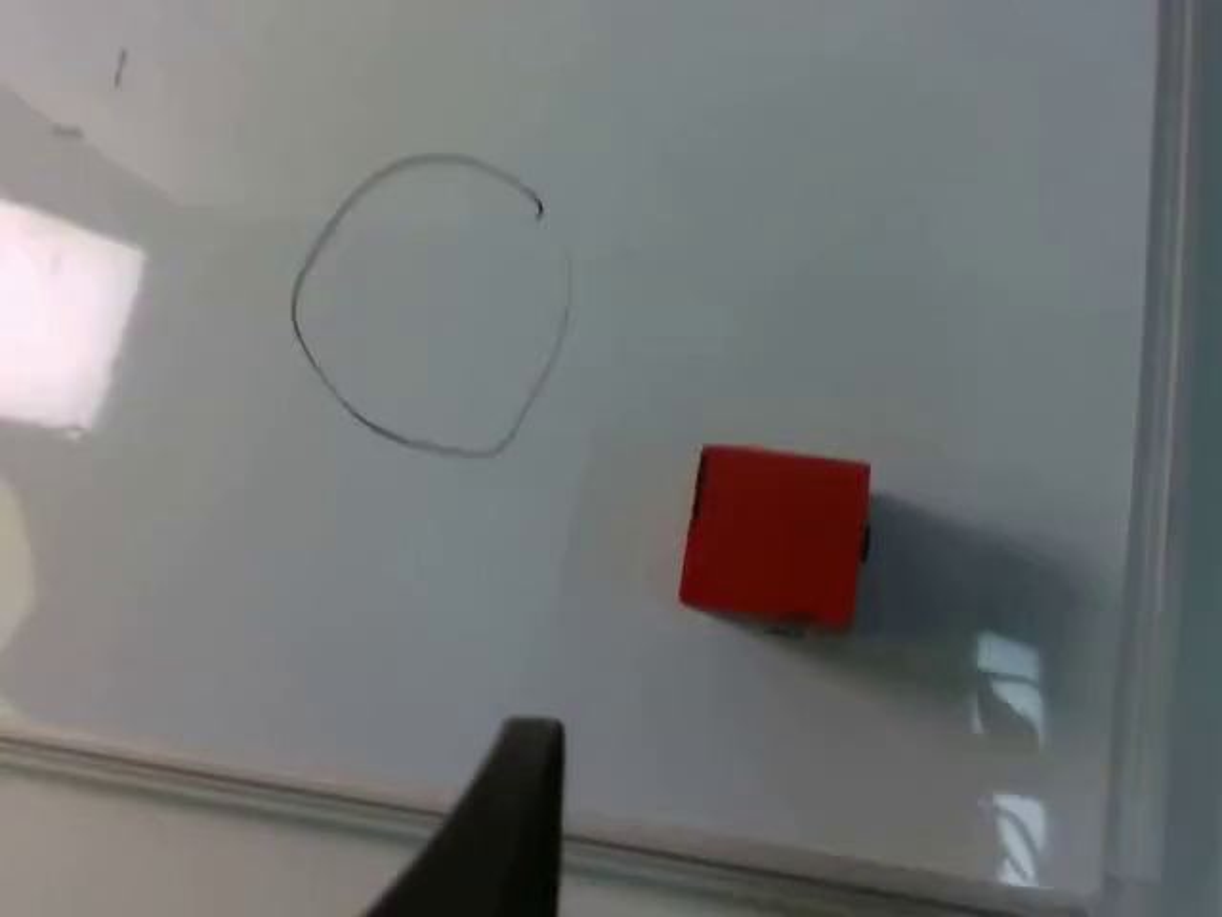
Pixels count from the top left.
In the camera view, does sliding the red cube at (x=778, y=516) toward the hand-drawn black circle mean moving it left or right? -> Left.
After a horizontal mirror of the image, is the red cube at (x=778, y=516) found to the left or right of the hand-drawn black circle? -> Left.
